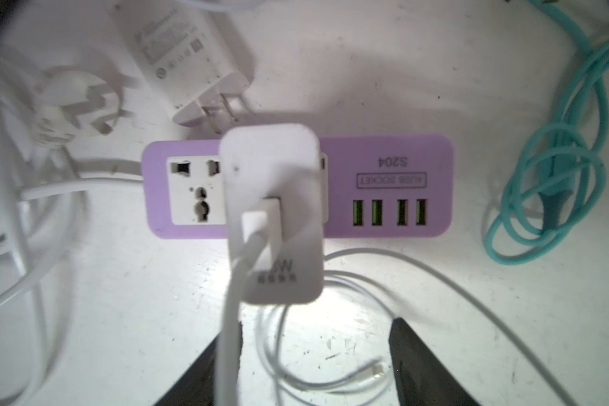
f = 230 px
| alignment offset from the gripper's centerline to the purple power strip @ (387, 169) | 36 mm to the right, 49 mm up |
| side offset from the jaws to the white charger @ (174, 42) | 73 mm to the left |
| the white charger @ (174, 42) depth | 120 mm |
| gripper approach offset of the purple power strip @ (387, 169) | 45 mm |
